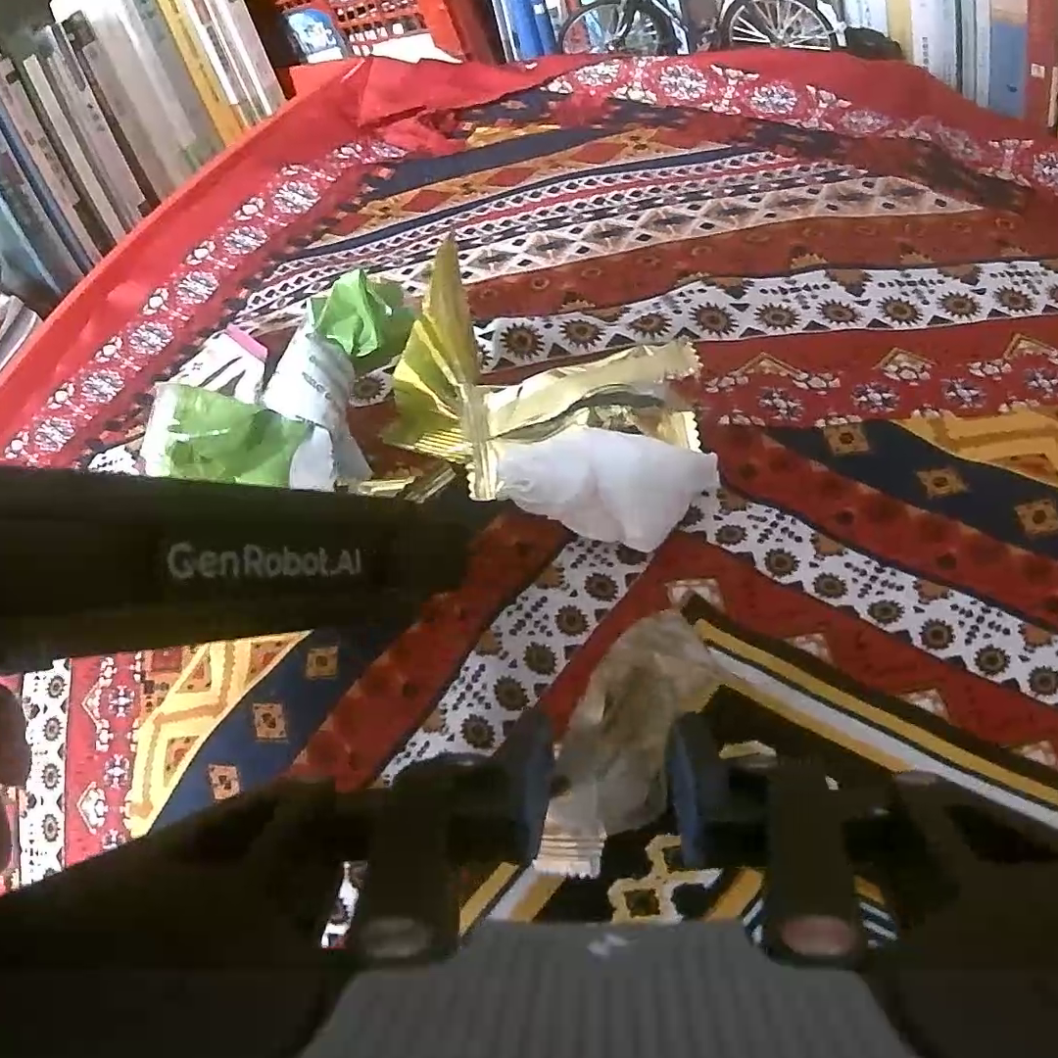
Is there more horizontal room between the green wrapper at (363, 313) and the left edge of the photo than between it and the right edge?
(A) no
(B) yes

(A) no

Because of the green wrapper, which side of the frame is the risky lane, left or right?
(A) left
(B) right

(A) left

